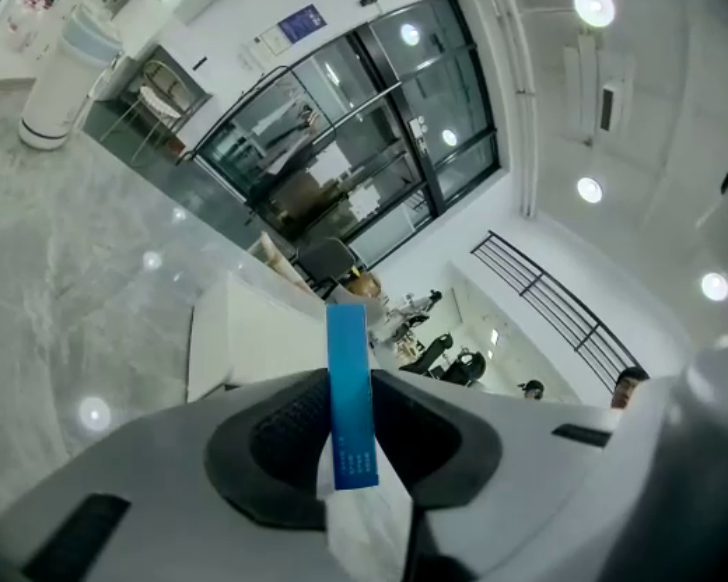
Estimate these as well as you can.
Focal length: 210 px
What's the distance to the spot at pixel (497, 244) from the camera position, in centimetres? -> 439.3 centimetres
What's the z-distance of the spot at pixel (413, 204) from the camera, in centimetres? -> 368.4 centimetres
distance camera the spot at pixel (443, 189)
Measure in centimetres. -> 369.4 centimetres
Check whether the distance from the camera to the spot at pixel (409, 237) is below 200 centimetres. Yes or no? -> no
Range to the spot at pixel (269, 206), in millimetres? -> 2623 millimetres
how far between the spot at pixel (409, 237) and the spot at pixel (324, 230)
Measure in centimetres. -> 177.7 centimetres
